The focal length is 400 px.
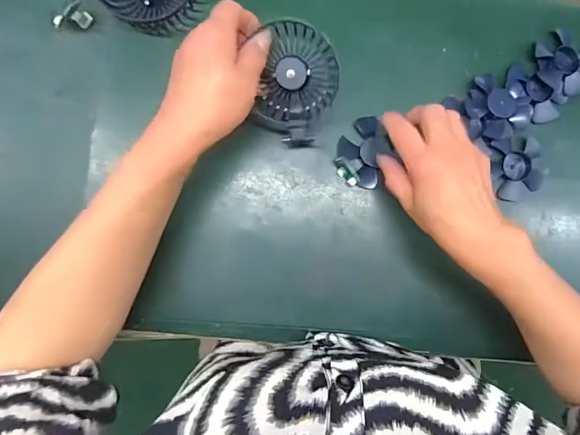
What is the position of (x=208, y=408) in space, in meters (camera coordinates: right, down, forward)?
(-0.049, 0.122, 0.277)

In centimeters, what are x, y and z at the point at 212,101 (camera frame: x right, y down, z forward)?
(-5.4, -8.8, 31.3)

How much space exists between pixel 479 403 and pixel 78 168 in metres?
0.409

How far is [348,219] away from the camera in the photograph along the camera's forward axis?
405mm

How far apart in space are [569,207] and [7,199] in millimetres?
568

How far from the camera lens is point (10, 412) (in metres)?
0.289

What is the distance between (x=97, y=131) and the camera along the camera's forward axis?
1.389ft

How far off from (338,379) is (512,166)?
0.287m

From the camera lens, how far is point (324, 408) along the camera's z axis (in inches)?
10.37

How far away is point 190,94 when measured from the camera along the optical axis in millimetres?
311

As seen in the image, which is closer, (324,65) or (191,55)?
(191,55)

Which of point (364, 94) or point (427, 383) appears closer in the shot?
point (427, 383)

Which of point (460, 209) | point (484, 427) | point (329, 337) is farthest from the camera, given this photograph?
point (329, 337)

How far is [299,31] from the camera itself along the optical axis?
359 mm

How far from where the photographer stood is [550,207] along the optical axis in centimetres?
39.0

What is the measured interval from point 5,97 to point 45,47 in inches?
2.32

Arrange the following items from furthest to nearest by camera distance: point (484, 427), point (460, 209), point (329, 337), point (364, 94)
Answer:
point (364, 94) > point (329, 337) > point (460, 209) > point (484, 427)

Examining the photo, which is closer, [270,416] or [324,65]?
[270,416]

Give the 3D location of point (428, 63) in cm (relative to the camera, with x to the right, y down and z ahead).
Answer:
(14.7, -16.2, 39.4)

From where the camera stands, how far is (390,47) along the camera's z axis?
39.3 centimetres

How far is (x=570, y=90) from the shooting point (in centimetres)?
38.3

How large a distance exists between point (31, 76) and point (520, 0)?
0.495m

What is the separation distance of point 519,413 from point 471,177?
17.3cm
